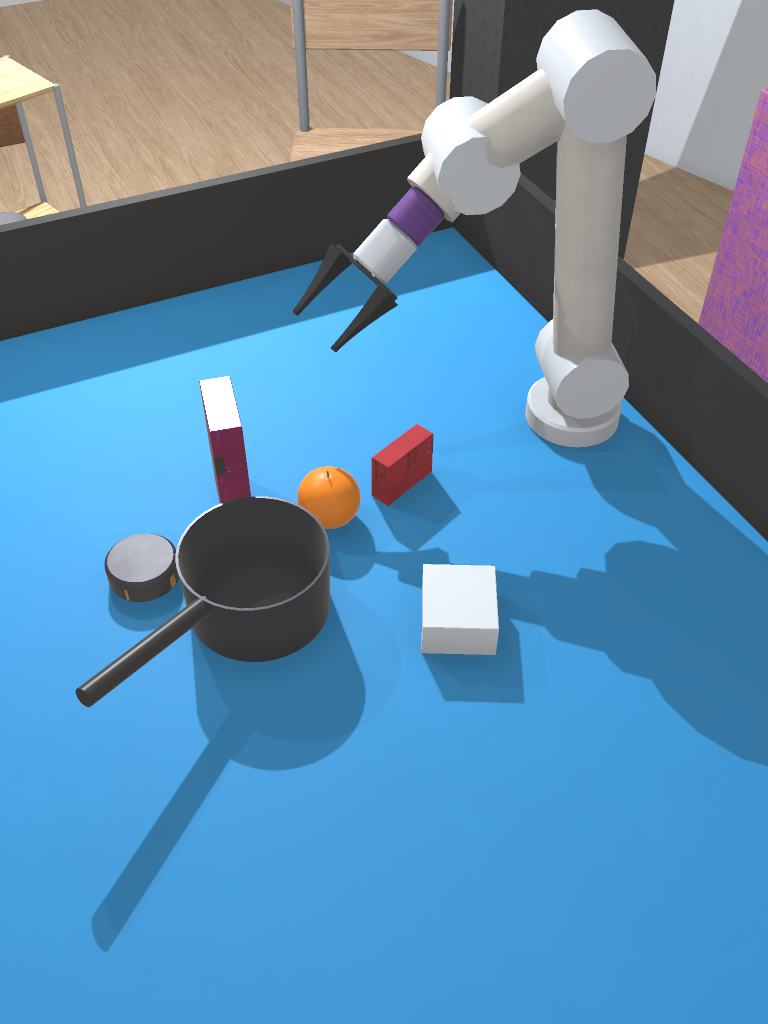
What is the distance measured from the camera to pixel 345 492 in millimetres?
1234

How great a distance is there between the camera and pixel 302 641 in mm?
1141

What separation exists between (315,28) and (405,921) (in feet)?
7.88

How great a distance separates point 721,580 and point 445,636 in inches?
14.03

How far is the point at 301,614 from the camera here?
110.6cm

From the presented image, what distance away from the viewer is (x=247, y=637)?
3.612 ft

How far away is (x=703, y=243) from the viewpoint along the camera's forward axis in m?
3.32

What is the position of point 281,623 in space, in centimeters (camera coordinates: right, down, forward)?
(-11.0, 12.0, 109.5)

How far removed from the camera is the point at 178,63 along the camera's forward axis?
4308mm

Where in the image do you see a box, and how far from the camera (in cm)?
(459,609), 112.7 cm

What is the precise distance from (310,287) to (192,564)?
1.219 feet

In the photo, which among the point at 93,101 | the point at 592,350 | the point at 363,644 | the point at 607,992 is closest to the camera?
the point at 607,992

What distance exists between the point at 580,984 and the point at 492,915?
0.312 feet

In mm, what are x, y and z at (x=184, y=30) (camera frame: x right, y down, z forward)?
(-896, -2161, 4560)

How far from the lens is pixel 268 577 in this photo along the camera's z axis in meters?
1.22

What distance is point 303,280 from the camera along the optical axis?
1.67 m

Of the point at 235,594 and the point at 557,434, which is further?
the point at 557,434

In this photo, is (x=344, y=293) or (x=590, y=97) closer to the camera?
(x=590, y=97)
